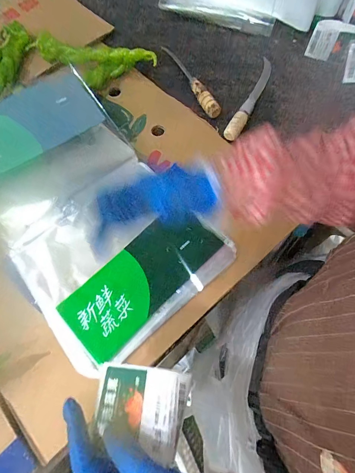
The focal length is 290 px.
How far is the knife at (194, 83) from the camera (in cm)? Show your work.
Edge pixels: (164, 47), (214, 119)
Actual size across the line of sight ≈ 15.7 cm
Apparent size = √((214 - 164)² + (119 - 47)²) = 88 px
Depth = focal length · actual size / apparent size = 290 · 15.7 / 88 = 51.7 cm
